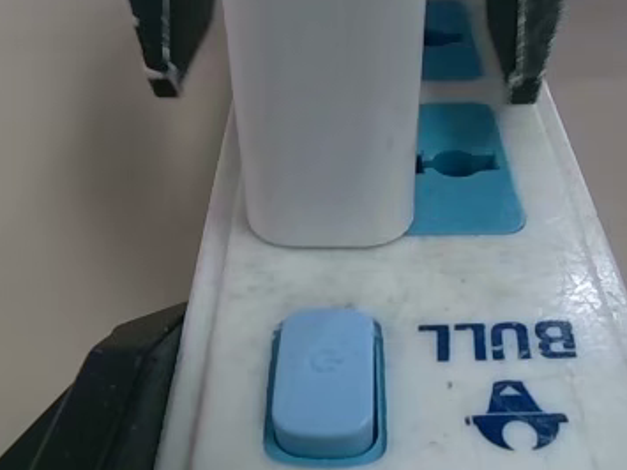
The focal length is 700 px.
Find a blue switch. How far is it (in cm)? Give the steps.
Location: (325, 380)
Endpoints: (269, 384), (377, 384)
Size in the image = 377 - 269 = 108 px
Physical size ~ 1.2 cm
Depth = focal length * physical size / size in the image = 700 * 1.2 / 108 = 7.8 cm
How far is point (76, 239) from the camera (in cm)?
13.9
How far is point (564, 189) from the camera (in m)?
0.103
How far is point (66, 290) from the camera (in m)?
0.129
